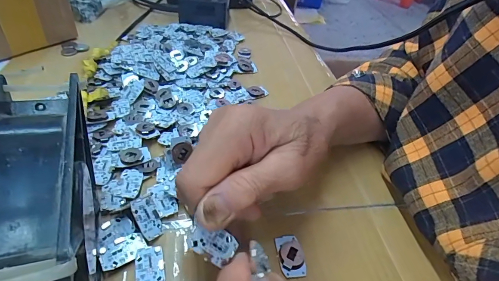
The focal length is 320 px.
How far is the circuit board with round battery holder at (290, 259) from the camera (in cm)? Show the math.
Opposite edges: (286, 235), (296, 278)
True size ~ 3.1 cm
Size in the image = sqrt((296 - 286)**2 + (278 - 235)**2) = 44 px
Distance = focal length * true size / size in the image = 320 * 3.1 / 44 = 22.5 cm
